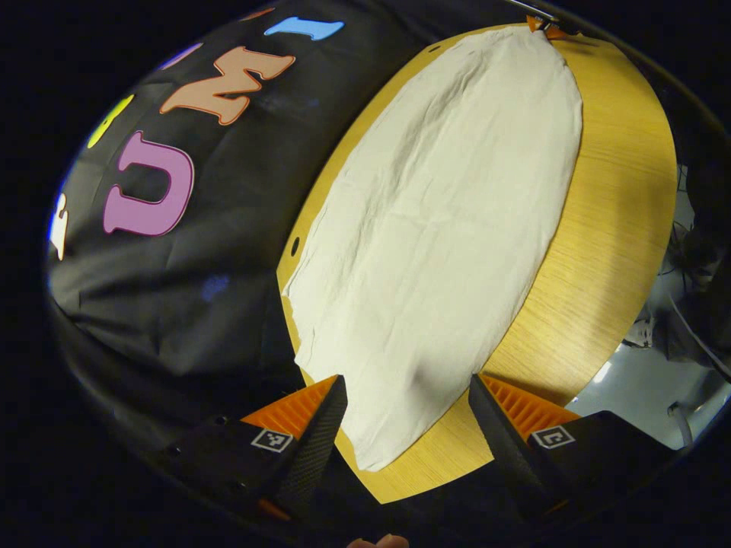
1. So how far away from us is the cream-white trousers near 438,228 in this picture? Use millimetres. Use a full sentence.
The depth of the cream-white trousers near 438,228 is 191 mm.
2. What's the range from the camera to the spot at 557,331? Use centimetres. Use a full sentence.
The camera is separated from the spot at 557,331 by 9.7 cm.
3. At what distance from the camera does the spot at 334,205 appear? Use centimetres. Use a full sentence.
The spot at 334,205 has a depth from the camera of 42.3 cm.
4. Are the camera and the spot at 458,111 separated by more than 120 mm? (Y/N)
Y.
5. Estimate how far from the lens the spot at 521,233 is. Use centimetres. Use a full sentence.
The camera is separated from the spot at 521,233 by 12.8 cm.
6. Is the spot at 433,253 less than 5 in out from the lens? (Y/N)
N.
